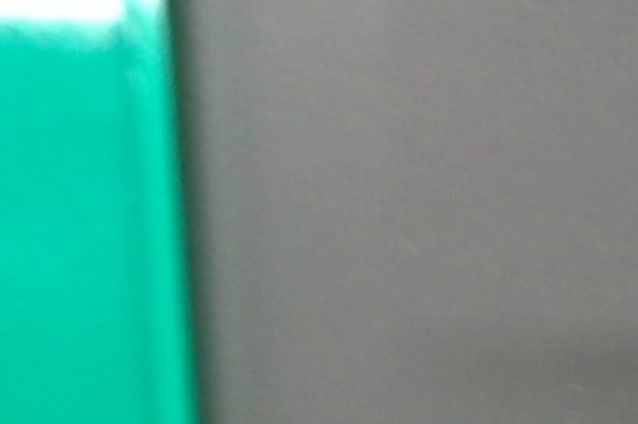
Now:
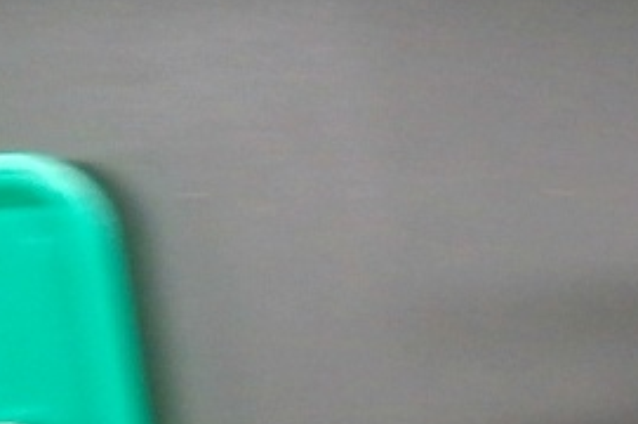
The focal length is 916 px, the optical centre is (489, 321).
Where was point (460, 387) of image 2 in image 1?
[438, 165]
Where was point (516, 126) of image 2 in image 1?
out of view
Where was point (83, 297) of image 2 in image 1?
[131, 54]
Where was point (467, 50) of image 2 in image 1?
out of view
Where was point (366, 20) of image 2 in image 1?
out of view
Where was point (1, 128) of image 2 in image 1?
out of view
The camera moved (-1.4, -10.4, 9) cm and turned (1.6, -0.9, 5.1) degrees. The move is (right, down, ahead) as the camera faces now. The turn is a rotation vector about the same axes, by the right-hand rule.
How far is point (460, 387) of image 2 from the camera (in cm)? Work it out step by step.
Match in image 1: (438, 165)
Lens distortion: small
With the camera's turn undone = (438, 165) rotated by (-1.6, 0.9, -5.1) degrees = (440, 196)
Shift in y = 196 - 387 = -191 px
Pixels from centre = 196 - 321 = -125 px
Depth = (focal length * move down - pixels from centre * move ahead) / shift = (916 * (-10.4) - (-125) * 9) / (-191) = (-9526.4 - (-1125)) / (-191) = -8401.4 / (-191) = 44.0 cm
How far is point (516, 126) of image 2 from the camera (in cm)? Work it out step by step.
Match in image 1: out of view, so can't triangulate
Depth: about 41.9 cm
